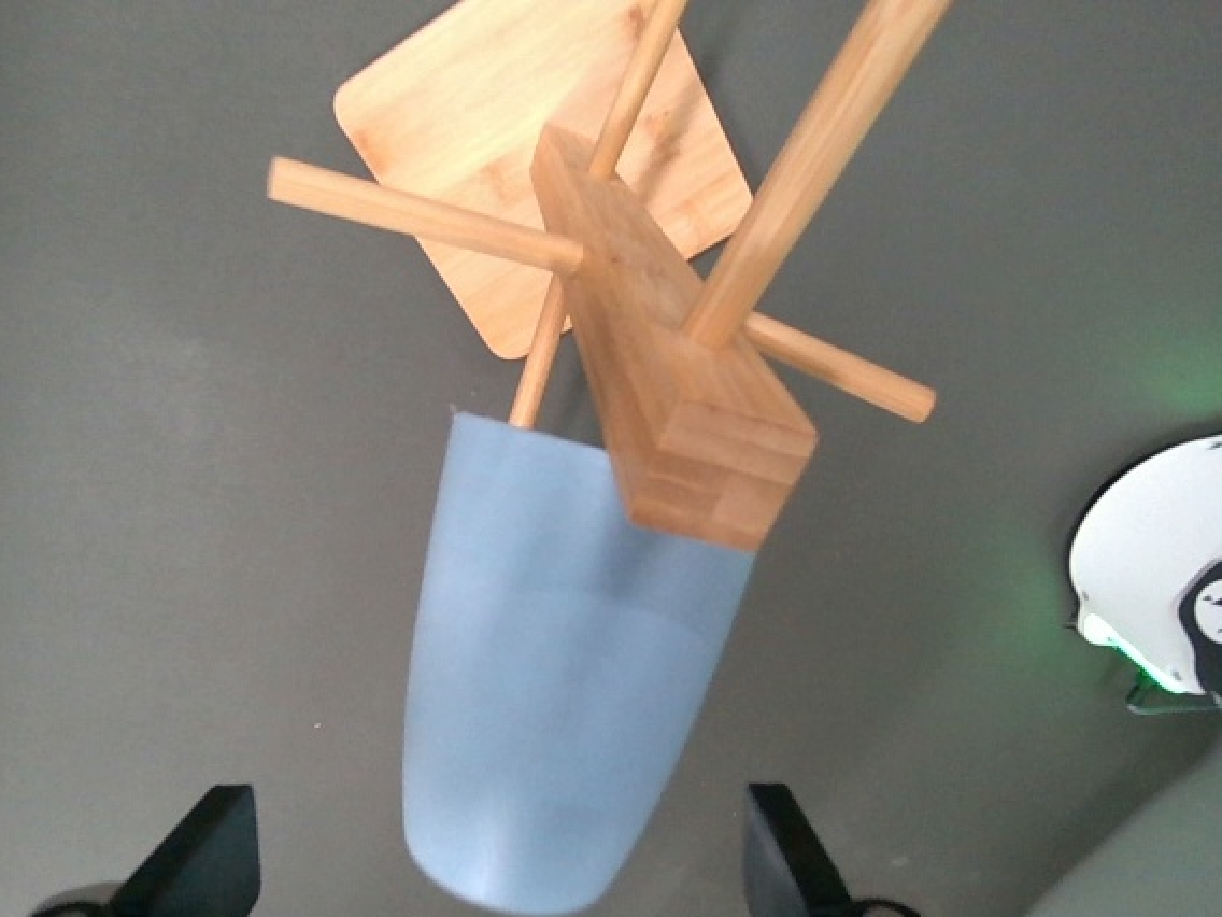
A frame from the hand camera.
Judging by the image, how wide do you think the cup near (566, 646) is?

7.1 centimetres

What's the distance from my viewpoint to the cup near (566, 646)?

18.0 centimetres

